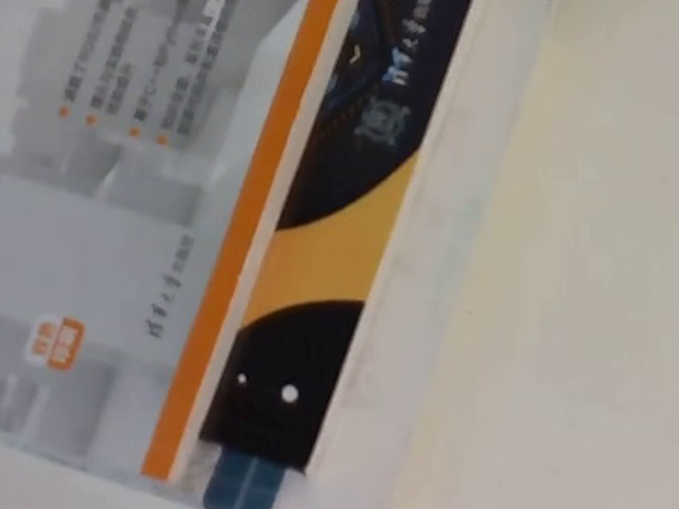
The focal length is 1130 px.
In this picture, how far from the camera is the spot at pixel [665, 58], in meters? 0.383 meters.
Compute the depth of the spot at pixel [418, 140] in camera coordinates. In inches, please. 13.4 inches.
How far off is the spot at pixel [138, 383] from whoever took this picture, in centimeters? 32.3 centimeters.
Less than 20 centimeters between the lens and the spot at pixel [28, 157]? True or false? False.
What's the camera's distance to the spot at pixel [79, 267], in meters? 0.330 meters.
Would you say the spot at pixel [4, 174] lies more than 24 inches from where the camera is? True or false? False.
